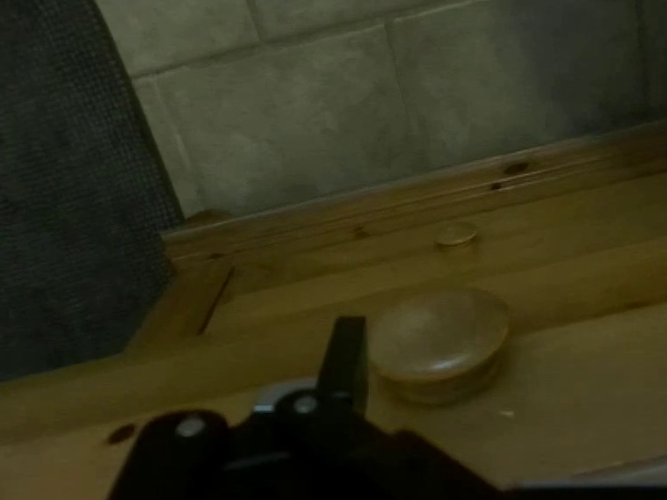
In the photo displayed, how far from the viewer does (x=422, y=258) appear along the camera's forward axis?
630 mm

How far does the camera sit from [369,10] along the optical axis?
2.728ft

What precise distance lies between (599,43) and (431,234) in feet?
1.105

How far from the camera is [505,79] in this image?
2.662 feet

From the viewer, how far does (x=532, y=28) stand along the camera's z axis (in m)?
0.774

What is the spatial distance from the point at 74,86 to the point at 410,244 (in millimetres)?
543

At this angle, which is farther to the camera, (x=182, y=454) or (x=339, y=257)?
(x=339, y=257)

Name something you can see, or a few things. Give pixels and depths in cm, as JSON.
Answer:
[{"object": "round wooden knob", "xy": [438, 339], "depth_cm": 18.8}]

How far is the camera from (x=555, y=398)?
0.560 ft

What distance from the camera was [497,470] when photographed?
0.155 m

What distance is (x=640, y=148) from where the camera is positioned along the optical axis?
70.3cm

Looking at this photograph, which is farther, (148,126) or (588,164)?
(148,126)

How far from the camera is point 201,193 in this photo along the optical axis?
984mm

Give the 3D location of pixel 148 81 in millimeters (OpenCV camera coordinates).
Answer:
(-246, -229, 919)

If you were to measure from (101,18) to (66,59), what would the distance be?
0.074 meters

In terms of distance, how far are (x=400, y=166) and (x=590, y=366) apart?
2.450 feet

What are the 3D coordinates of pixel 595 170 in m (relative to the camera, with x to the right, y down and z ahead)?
(0.293, -0.089, 0.691)
